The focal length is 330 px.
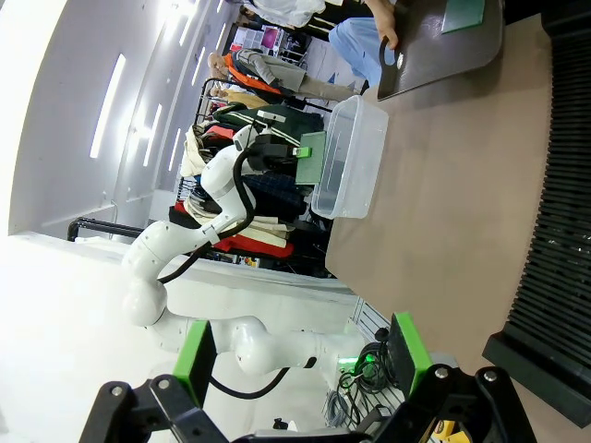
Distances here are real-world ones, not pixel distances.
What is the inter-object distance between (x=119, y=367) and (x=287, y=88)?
2871 millimetres

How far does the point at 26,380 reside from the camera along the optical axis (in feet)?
5.589

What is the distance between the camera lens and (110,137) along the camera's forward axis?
10.765ft

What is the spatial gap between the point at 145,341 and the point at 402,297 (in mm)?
1800

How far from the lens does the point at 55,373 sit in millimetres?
1759

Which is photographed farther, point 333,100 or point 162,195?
point 162,195

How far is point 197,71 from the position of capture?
6.596 meters

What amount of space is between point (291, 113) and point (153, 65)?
3369mm

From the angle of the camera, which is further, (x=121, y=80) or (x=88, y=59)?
(x=121, y=80)

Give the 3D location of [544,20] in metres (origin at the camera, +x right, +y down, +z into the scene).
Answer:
(0.342, -0.288, 0.297)

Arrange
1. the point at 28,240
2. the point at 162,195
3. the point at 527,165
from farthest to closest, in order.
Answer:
the point at 162,195 > the point at 28,240 > the point at 527,165

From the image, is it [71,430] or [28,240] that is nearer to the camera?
[28,240]

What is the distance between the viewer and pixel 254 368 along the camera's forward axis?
0.848 m

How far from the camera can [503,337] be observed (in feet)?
1.124

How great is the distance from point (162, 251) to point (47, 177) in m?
2.006

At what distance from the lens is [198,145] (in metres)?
1.931

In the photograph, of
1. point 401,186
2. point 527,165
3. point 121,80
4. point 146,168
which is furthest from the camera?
point 146,168

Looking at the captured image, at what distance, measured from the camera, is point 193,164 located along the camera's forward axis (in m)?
1.942

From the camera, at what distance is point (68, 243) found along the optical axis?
1844 millimetres

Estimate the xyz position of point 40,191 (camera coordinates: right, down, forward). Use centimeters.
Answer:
(-187.7, -27.7, 192.4)

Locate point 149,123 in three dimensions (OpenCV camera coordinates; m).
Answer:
(-2.300, -1.661, 4.695)

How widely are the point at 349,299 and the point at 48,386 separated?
2.304 m

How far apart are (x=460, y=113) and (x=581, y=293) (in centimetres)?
40.4
